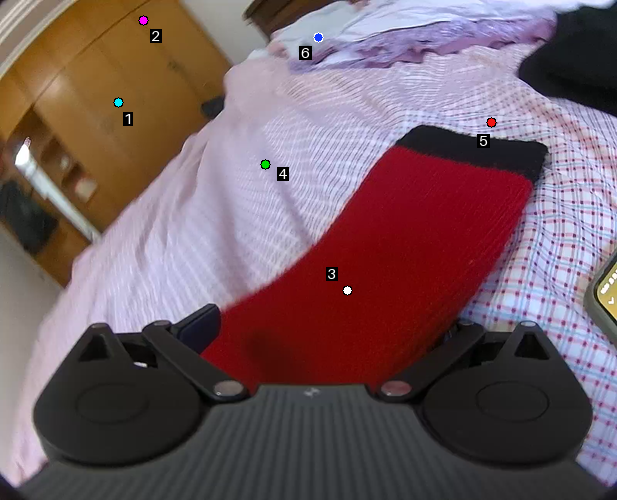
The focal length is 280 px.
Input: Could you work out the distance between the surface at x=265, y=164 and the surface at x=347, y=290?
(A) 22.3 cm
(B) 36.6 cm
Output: (A) 22.3 cm
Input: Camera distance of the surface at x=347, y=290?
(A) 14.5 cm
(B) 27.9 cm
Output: (A) 14.5 cm
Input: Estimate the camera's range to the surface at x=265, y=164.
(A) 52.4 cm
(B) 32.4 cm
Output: (B) 32.4 cm
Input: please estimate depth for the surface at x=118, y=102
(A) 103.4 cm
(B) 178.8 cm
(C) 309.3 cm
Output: (B) 178.8 cm
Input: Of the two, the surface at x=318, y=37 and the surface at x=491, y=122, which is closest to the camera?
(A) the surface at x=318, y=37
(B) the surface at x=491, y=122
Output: (B) the surface at x=491, y=122
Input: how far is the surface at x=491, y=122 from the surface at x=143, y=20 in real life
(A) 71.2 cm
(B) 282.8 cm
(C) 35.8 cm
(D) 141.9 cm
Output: (B) 282.8 cm
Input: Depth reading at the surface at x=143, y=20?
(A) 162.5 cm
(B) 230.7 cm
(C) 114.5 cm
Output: (A) 162.5 cm
